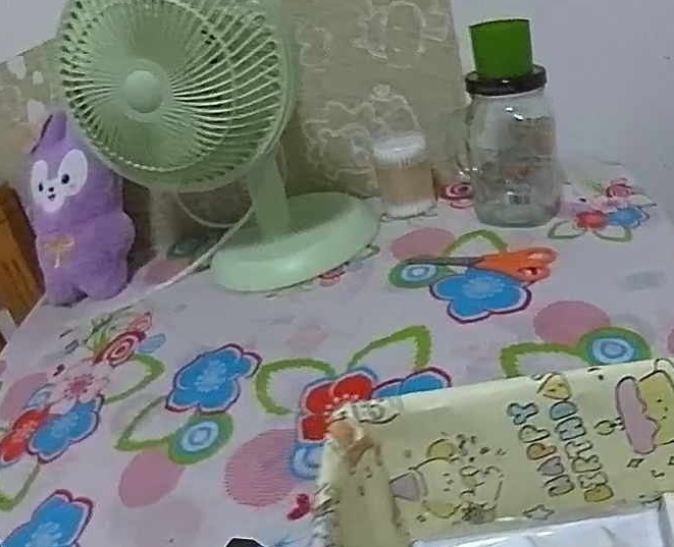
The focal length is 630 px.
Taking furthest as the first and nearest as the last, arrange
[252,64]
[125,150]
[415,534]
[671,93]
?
[671,93] > [125,150] > [252,64] > [415,534]

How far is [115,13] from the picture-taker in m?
0.436

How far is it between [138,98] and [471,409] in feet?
1.172

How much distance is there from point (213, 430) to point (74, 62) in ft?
1.026

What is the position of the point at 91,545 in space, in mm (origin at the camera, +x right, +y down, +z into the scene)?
(-168, 162, 357)

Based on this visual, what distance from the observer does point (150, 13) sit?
42.7 cm

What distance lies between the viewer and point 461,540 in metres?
0.272

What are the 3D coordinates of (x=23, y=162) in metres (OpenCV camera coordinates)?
(-0.406, -0.153, 0.728)

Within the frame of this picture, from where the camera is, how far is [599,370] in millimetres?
229

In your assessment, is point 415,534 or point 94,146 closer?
point 415,534

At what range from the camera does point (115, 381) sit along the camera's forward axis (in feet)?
1.703

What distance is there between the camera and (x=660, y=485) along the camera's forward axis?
0.794ft

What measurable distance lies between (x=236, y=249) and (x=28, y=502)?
0.312 meters

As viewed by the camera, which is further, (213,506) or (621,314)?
(621,314)

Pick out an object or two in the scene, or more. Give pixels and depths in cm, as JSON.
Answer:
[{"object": "yellow cartoon-print box", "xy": [575, 436], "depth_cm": 23.8}]

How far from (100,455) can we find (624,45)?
0.630 meters

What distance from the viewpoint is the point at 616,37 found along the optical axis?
59.4cm

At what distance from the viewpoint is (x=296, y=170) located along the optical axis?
712mm
